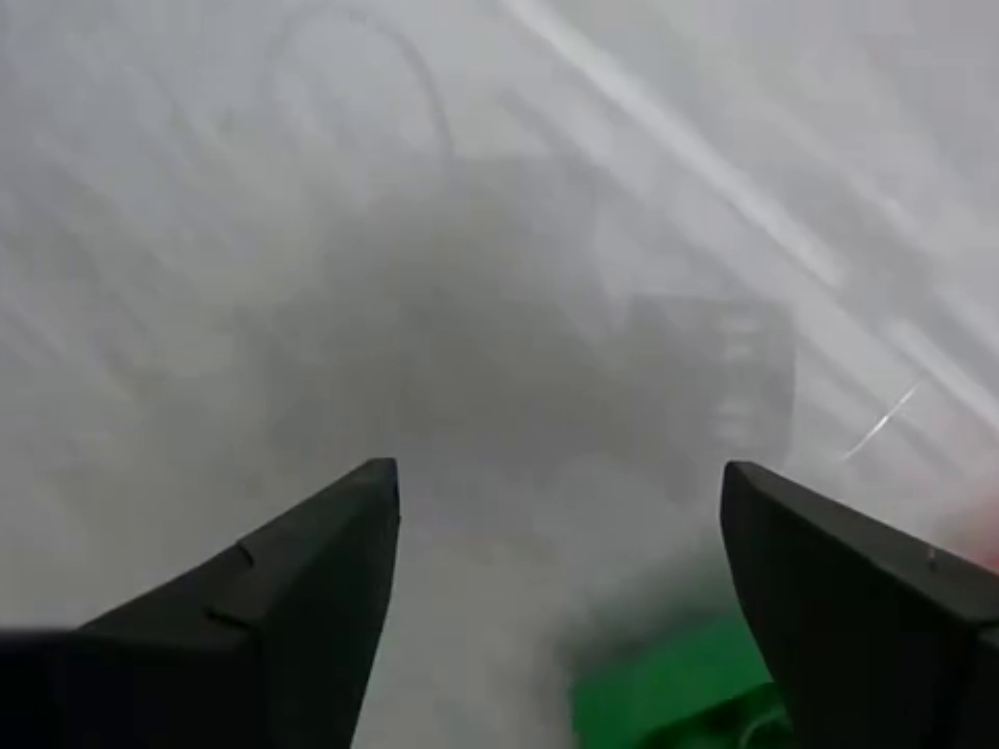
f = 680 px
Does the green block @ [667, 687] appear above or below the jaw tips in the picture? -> below
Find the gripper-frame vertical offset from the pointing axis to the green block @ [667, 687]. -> 4.7 cm down
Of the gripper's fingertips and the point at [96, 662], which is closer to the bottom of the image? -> the point at [96, 662]
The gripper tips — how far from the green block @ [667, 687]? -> approx. 5.2 cm
